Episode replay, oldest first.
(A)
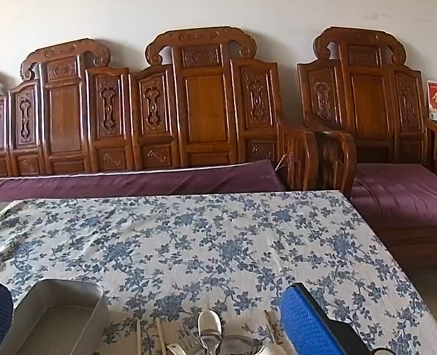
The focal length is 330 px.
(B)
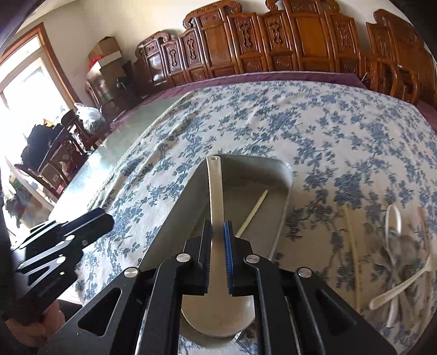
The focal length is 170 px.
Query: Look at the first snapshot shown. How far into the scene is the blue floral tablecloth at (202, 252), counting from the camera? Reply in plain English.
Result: From the lens, the blue floral tablecloth at (202, 252) is about 0.64 metres away.
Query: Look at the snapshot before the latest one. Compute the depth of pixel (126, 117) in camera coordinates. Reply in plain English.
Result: The range from the camera to pixel (126, 117) is 1.53 metres.
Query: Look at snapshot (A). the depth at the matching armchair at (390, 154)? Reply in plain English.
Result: From the lens, the matching armchair at (390, 154) is about 1.50 metres away.
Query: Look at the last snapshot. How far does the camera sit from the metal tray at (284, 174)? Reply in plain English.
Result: The metal tray at (284, 174) has a depth from the camera of 0.19 metres.
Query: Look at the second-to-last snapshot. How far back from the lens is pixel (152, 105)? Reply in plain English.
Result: Pixel (152, 105) has a depth from the camera of 1.53 metres.
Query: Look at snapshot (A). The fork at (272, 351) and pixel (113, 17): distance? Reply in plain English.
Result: Measured in 3D, the distance from the fork at (272, 351) to pixel (113, 17) is 1.61 metres.
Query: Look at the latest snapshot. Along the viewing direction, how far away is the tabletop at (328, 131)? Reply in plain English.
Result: The photo places the tabletop at (328, 131) at a depth of 0.27 metres.
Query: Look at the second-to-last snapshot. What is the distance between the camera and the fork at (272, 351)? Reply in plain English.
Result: From the lens, the fork at (272, 351) is about 0.37 metres away.
